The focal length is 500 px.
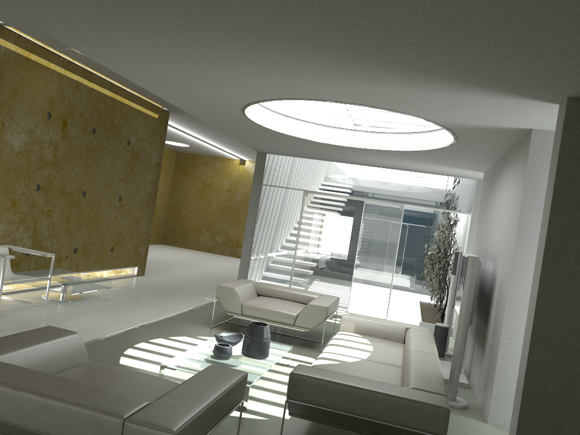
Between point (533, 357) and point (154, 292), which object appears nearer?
point (533, 357)

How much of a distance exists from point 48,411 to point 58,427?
0.28 feet

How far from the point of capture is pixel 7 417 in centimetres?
235

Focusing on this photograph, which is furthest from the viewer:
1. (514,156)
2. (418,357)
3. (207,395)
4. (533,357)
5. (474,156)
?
(474,156)

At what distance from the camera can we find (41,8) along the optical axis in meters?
3.38

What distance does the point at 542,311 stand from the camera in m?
3.52

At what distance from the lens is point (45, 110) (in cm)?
680

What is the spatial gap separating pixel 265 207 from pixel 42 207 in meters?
3.75

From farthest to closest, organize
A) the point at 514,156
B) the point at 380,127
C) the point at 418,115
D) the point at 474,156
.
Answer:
the point at 380,127 > the point at 474,156 > the point at 514,156 > the point at 418,115

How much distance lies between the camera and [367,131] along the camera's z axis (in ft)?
23.0

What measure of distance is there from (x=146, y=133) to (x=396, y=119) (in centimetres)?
509

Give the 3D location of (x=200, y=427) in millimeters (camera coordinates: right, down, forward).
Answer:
(-434, 1020, 2442)

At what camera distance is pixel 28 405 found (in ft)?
7.62

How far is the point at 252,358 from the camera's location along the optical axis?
15.5ft

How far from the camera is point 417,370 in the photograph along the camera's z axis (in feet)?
12.2

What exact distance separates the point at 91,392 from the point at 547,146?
416 cm

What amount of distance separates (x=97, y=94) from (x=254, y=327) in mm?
4996

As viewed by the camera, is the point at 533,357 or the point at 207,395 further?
the point at 533,357

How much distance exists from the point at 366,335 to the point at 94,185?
506 centimetres

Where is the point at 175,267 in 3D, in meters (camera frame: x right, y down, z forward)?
(-2.74, 1.19, 12.07)

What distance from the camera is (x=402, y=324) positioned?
5.66 m

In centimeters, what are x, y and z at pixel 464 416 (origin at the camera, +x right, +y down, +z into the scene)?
(161, 184, 465)

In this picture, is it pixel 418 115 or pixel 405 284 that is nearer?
pixel 418 115
